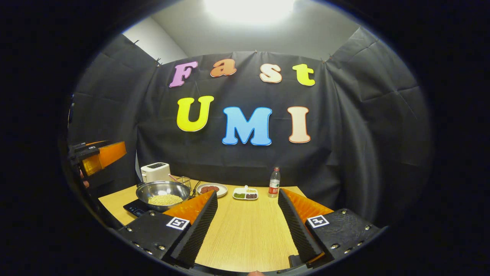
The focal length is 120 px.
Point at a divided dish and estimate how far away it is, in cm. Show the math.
Location: (245, 194)
Opposite edges: (232, 193), (258, 193)
Size in pixels = 258 - 232 = 26 px
True size: about 16.1 cm
Depth = focal length * true size / size in pixels = 120 * 16.1 / 26 = 74.3 cm
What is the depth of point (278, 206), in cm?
57.5
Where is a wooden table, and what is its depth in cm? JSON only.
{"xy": [245, 234], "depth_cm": 35.3}
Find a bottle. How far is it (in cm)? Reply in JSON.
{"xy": [273, 182], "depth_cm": 68.0}
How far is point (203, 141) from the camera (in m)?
0.89
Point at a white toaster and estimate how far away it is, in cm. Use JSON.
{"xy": [155, 171], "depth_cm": 59.4}
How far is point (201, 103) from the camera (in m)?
0.90
